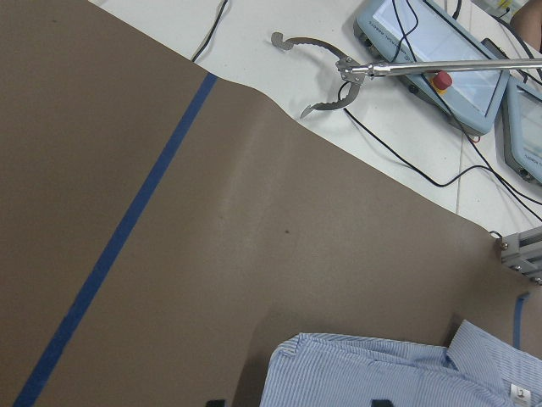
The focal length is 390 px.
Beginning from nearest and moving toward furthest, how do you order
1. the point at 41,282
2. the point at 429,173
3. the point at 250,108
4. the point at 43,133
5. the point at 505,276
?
the point at 41,282 → the point at 43,133 → the point at 250,108 → the point at 505,276 → the point at 429,173

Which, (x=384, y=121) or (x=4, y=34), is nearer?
(x=4, y=34)

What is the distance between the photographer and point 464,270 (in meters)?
0.415

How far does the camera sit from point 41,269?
10.13 inches

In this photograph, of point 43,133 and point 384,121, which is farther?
point 384,121

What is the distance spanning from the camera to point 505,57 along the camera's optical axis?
81.6 centimetres

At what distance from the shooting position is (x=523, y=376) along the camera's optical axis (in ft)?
1.282

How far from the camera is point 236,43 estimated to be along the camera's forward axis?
1.807 feet

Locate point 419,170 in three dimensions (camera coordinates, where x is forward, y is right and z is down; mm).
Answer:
(604, 227, -54)

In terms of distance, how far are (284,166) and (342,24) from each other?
1.360 feet

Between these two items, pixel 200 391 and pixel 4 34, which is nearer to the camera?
pixel 200 391

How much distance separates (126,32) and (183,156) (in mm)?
130

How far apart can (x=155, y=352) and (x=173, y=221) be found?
9.5 centimetres

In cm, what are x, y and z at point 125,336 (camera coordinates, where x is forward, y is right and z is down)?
(26.3, -9.7, 8.7)

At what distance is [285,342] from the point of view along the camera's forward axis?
306 millimetres

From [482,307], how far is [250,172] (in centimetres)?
27.8

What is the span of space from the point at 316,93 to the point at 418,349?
1.231 ft

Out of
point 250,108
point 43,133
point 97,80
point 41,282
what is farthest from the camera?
point 250,108

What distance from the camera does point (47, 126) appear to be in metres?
0.294

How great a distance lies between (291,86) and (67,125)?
0.340 meters

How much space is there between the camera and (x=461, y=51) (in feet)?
2.365

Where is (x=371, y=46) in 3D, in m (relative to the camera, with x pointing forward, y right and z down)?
(0.654, 0.166, -0.265)

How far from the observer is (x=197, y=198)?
0.322 metres
